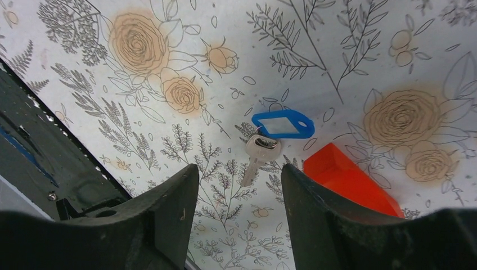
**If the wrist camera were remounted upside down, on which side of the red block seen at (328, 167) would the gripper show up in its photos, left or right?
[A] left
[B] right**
[B] right

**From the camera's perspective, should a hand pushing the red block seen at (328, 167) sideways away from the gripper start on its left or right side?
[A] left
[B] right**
[A] left

